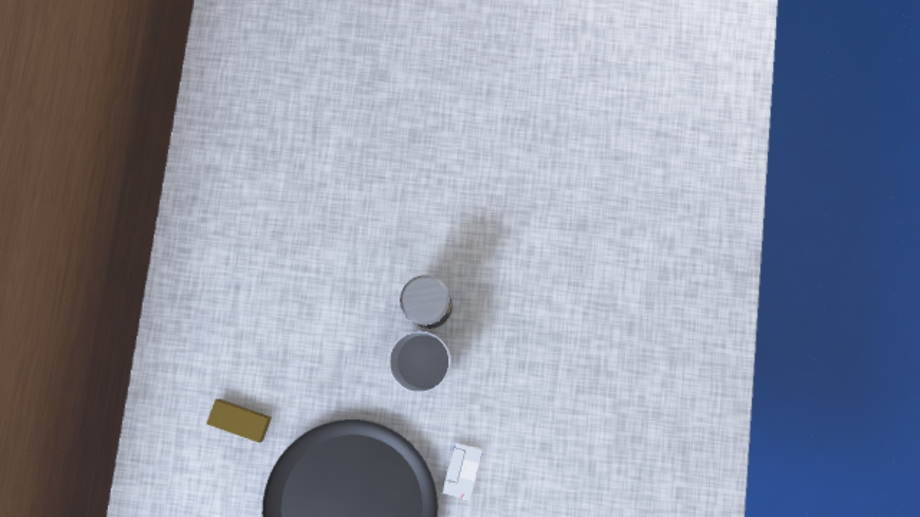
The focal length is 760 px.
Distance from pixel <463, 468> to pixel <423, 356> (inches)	6.6
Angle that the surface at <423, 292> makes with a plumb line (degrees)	90
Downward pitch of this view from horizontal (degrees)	82
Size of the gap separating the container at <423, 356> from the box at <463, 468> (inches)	3.3
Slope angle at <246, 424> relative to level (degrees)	0
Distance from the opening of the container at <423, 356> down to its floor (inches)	3.7
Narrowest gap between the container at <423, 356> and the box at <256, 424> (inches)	7.7
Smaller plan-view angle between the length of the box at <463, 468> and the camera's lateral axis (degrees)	75
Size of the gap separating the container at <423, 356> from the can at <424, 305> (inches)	0.3
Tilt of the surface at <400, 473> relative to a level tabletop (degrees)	0
